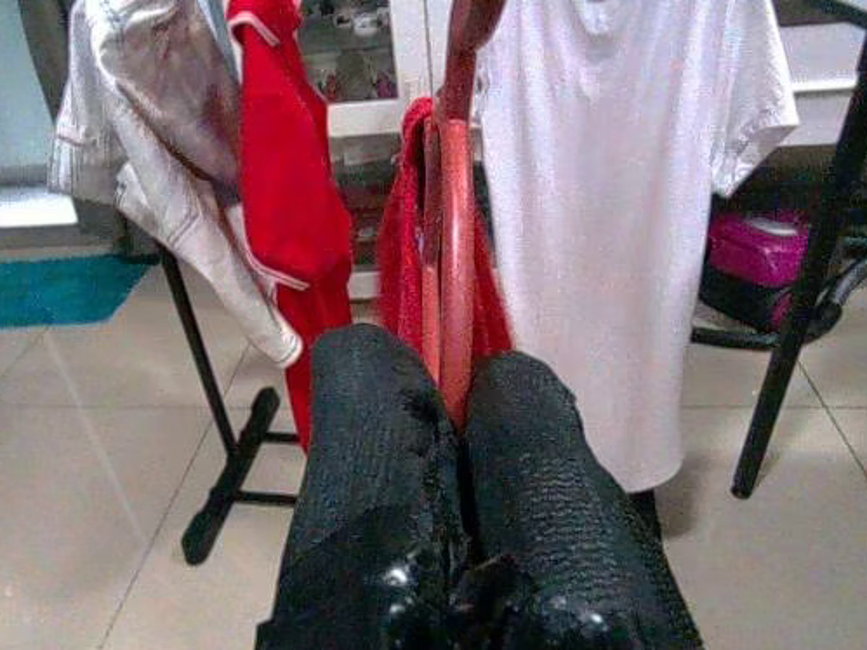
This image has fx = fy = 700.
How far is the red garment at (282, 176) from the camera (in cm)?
66.9
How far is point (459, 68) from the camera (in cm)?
9.1
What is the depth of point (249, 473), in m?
1.164
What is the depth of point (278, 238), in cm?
67.0
